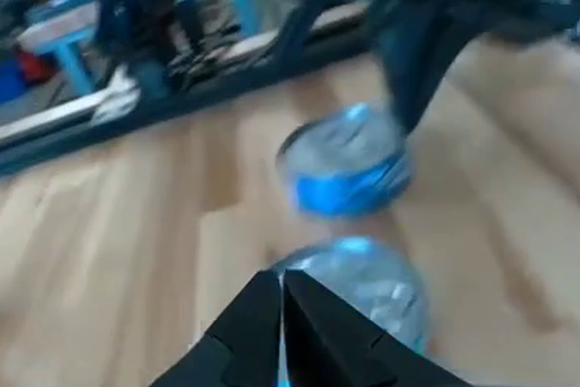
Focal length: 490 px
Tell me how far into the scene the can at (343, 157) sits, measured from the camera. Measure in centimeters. The can at (343, 157) sits about 32.3 centimeters away.
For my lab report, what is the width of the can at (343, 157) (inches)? Roughly 3.1 inches.
